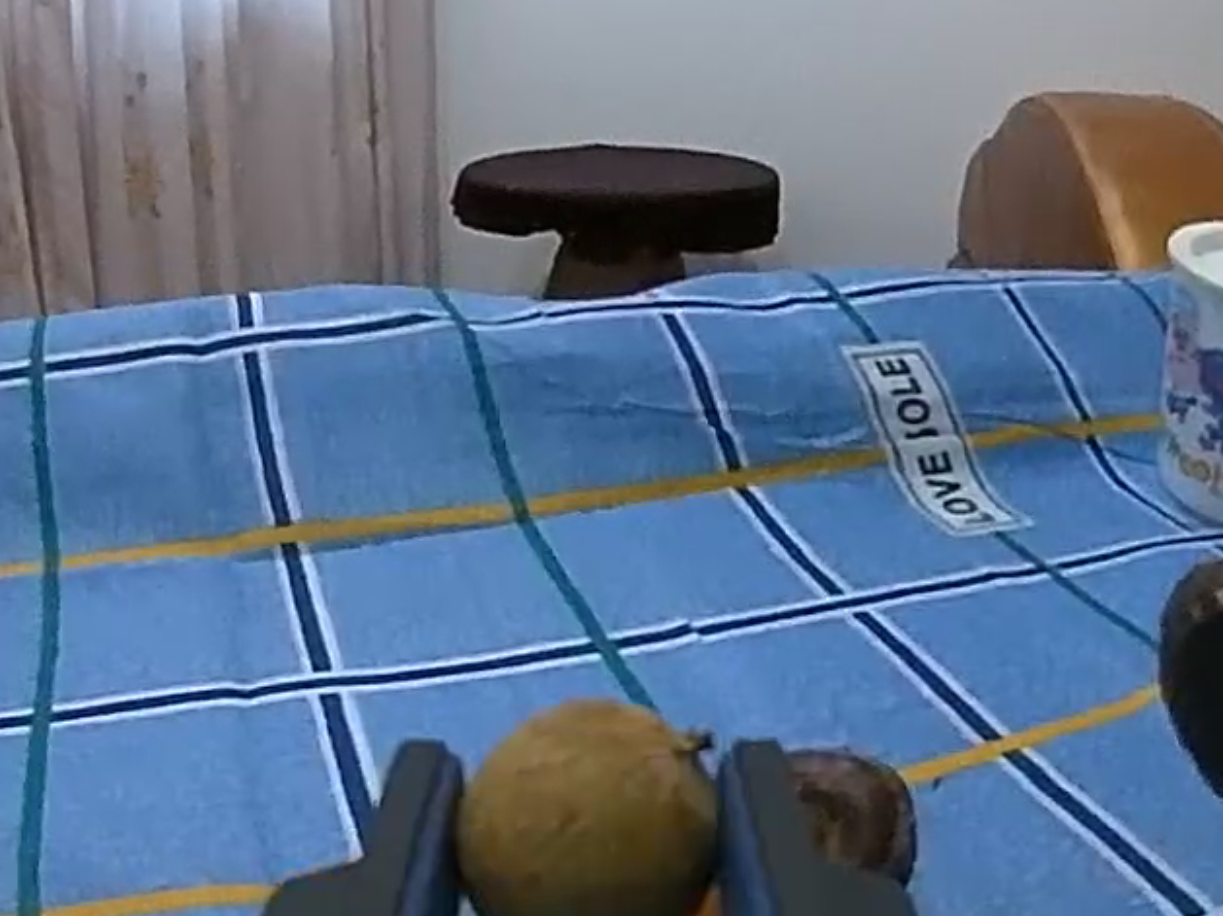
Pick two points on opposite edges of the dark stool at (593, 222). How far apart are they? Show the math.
Physical span ≈ 58.1 cm
Edge pixels: (457, 222), (780, 222)
Span in pixels = 780 - 457 = 323 px
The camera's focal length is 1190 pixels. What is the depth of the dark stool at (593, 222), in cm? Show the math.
Distance from the camera = focal length · physical span / span in pixels = 1190 · 58.1 / 323 = 214.1 cm
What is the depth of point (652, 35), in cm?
244.3
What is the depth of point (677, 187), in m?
2.05
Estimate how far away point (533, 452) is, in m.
0.41
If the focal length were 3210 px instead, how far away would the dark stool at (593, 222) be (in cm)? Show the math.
Distance from the camera = focal length · physical span / span in pixels = 3210 · 58.1 / 323 = 577.4 cm
